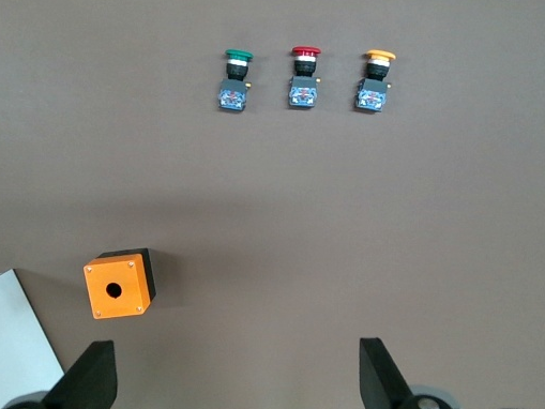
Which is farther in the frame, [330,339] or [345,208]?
[330,339]

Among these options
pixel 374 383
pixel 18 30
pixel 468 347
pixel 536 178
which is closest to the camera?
pixel 374 383

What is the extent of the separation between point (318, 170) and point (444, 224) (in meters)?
0.20

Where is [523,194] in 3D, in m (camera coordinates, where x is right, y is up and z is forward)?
(0.364, 0.015, 0.604)

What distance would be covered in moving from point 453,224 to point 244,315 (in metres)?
0.34

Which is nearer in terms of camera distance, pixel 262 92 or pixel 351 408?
pixel 262 92

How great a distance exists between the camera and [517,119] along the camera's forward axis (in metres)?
0.58

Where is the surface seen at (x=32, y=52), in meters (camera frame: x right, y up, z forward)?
(-0.336, 0.212, 0.565)

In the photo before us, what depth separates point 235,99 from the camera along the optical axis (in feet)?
1.80

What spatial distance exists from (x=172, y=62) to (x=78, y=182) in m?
0.22

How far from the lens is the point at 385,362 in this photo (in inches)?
5.05

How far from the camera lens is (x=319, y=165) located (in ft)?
1.95

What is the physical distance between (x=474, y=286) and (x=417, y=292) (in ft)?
0.29

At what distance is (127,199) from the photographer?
604 millimetres

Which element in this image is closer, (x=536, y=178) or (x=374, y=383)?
(x=374, y=383)

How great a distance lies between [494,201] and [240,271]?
386 mm

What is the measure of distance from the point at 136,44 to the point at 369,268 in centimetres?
46.5

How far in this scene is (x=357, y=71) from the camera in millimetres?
571

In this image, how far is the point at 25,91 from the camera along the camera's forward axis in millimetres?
574

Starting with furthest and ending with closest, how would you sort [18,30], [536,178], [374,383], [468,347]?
[468,347]
[536,178]
[18,30]
[374,383]

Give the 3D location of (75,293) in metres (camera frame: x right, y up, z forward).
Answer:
(-0.302, -0.137, 0.630)

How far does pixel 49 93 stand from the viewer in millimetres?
575

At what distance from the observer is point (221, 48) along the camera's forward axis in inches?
22.24
